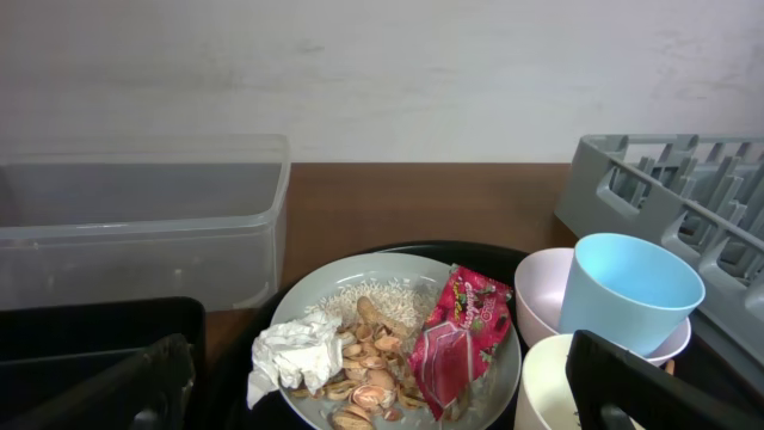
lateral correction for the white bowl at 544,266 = right
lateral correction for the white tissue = left
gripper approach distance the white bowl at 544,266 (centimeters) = 21
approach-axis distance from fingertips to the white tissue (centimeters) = 12
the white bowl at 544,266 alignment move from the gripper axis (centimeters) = 14 right and 11 down
